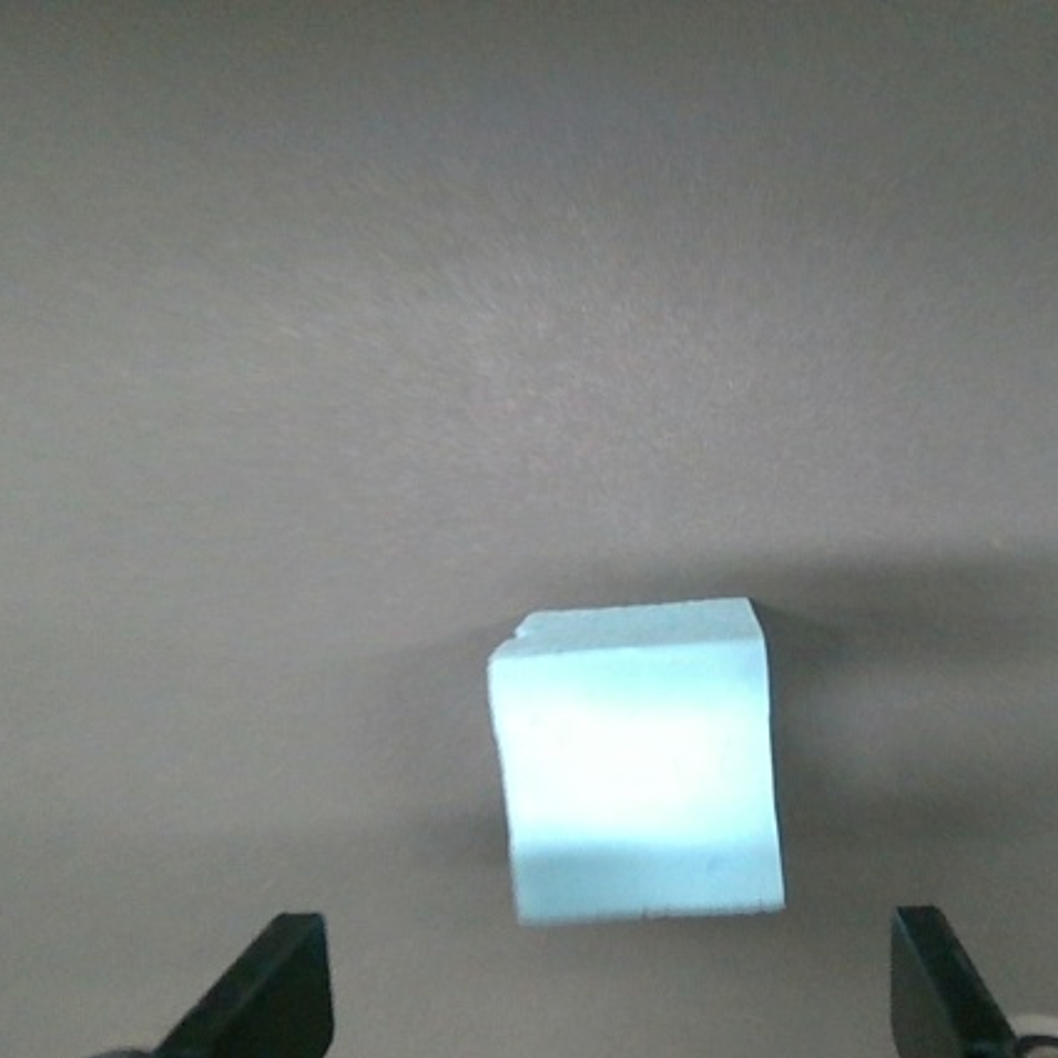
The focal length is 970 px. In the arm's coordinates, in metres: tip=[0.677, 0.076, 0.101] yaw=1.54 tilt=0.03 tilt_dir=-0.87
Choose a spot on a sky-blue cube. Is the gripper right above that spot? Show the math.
Sky-blue cube: at (636, 763)
Going straight down, the gripper lands at: (631, 880)
Error right in the image: about 0.002 m
Error up in the image: about 0.026 m
Image right, in the arm's axes = (cos(yaw), sin(yaw)) = (cos(1.54), sin(1.54)) = (0.031, 1.000)
Image up, in the arm's axes = (-sin(yaw), cos(yaw)) = (-1.000, 0.031)
Move = error right * image right + error up * image up = 0.002 * (0.031, 1.000) + 0.026 * (-1.000, 0.031) = (-0.026, 0.003) m
Goal = tip + move = (0.677, 0.076) + (-0.026, 0.003) = (0.651, 0.079) m
Distance to move = sqrt((-0.026)^2 + 0.003^2) = 0.026 m
Lined up (within 0.02 m)? 0.026 >= 0.02, so no
